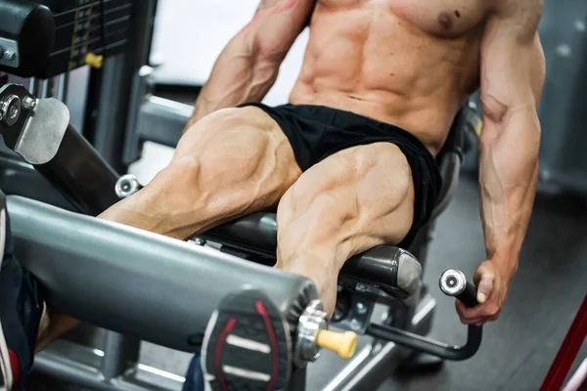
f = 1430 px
**What does the yellow adjustment pin at (338, 342) measure across? Answer in a sentence.**
The estimated width of the yellow adjustment pin at (338, 342) is 0.1 feet.

**Along whichever side is longest, how long is the metal plate at (43, 132)? Answer in a sentence.**
Taking its longest dimension, the metal plate at (43, 132) measures about 0.4 feet.

**Tell me which of the yellow adjustment pin at (338, 342) and the metal plate at (43, 132) is more distant from the lens. Answer in a sentence.**
Measured from the camera, the farther of the yellow adjustment pin at (338, 342) and the metal plate at (43, 132) is the metal plate.

